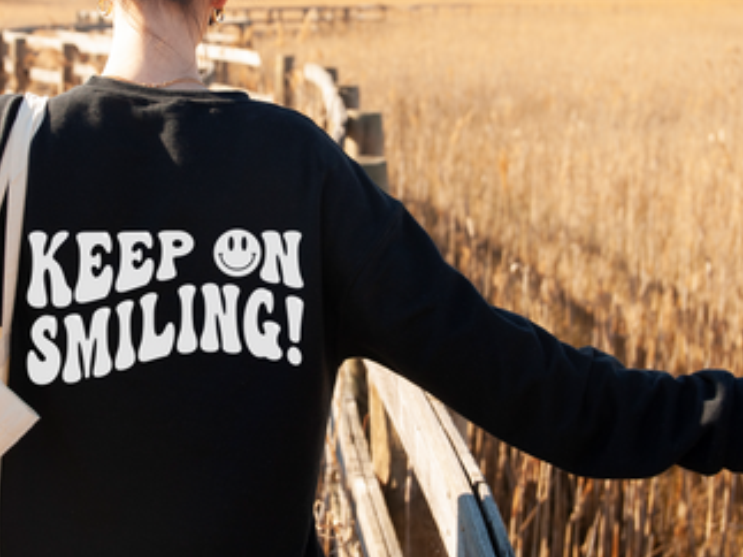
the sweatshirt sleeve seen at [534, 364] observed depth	137.0 cm
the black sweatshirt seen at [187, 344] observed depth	133.7 cm
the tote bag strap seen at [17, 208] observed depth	131.7 cm
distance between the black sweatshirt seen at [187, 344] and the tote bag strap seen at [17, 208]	25.8 cm
